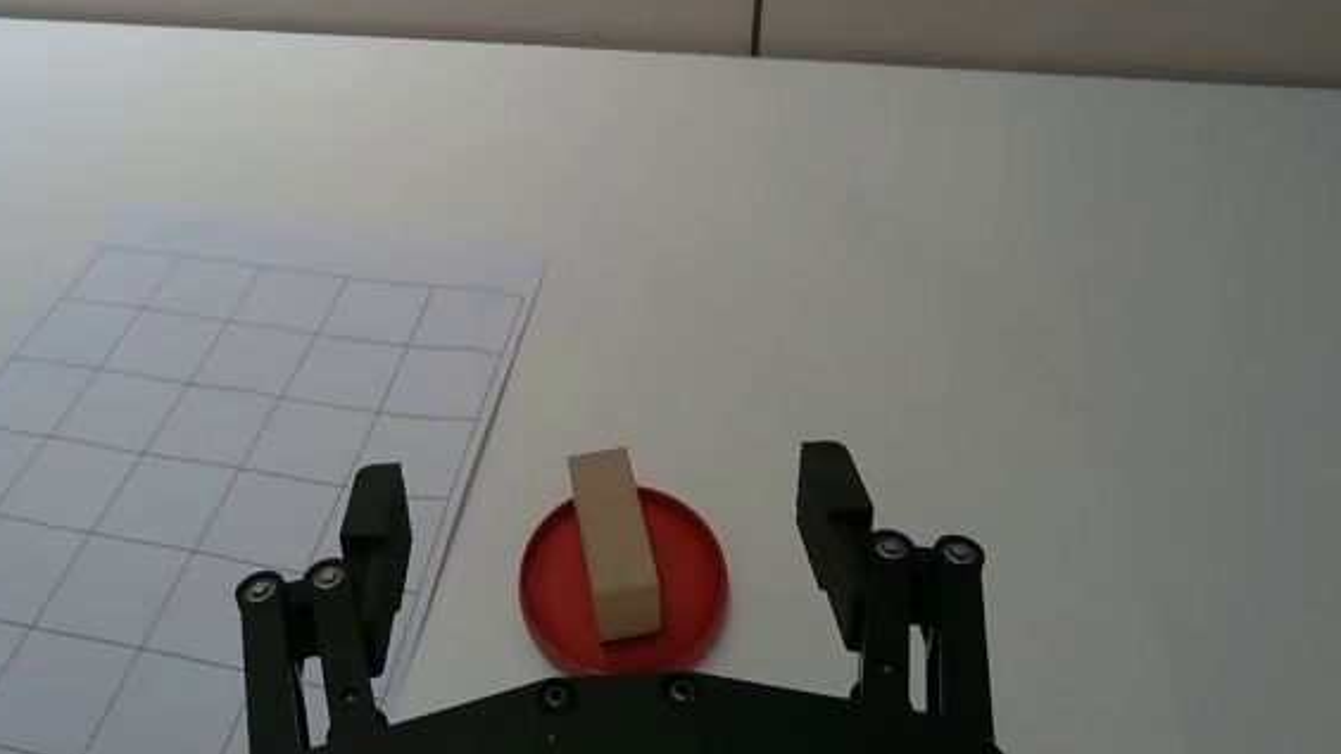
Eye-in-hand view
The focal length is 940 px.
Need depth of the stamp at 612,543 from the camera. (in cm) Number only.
26.6
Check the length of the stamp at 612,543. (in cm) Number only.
5.3
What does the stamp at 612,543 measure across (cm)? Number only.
1.9
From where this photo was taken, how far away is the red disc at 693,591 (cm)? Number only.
28.6
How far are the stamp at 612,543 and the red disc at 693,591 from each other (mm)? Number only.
39
